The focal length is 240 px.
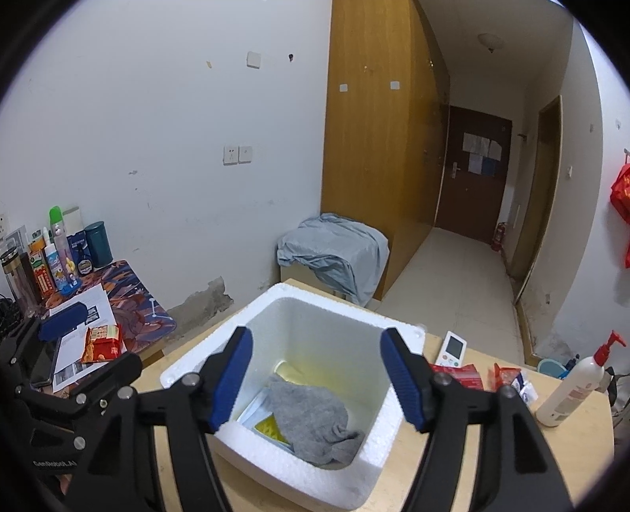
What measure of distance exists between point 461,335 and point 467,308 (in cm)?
38.4

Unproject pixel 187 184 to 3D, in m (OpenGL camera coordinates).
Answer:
(-0.542, 0.312, -0.906)

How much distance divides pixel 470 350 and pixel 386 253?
48.00 inches

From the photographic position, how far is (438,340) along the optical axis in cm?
40.9

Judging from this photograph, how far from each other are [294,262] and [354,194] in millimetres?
641

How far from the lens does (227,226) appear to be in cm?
116.1

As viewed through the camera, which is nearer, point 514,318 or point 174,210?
point 174,210

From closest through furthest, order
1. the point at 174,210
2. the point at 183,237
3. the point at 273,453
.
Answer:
the point at 273,453 < the point at 174,210 < the point at 183,237

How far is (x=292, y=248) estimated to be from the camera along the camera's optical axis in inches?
56.61

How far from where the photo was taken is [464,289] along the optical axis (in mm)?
1985

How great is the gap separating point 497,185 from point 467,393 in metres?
4.04

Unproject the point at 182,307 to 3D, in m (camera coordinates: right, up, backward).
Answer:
(-0.648, -0.247, -1.043)

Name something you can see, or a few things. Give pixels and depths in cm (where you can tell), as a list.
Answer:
- grey sock (313, 420): 21.7 cm
- side table (129, 303): 45.1 cm
- white remote (452, 348): 36.6 cm
- pump bottle (576, 384)
- white foam box (292, 294): 26.5 cm

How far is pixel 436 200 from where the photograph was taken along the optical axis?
3.25 m

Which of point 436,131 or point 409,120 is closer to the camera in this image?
point 409,120

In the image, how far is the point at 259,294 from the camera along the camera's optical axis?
1514 millimetres

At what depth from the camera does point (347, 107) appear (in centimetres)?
141.0

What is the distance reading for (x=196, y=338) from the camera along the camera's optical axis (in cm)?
39.9
